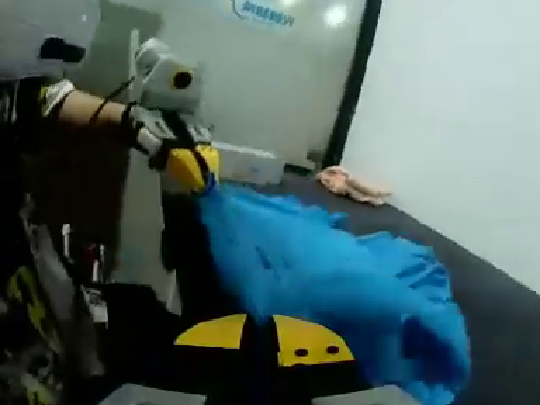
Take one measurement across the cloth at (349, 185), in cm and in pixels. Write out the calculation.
True size ≈ 20.9 cm
Edge pixels: (321, 171), (383, 203)
Size in pixels = √((383 - 321)² + (203 - 171)²) = 70 px
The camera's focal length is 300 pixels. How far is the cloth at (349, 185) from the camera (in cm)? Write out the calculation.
Distance from the camera = focal length · true size / size in pixels = 300 · 20.9 / 70 = 89.6 cm
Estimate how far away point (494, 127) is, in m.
0.58
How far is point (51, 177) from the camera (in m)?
0.86
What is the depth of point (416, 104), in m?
0.85
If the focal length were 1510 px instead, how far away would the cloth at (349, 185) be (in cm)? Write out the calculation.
Distance from the camera = focal length · true size / size in pixels = 1510 · 20.9 / 70 = 450.8 cm
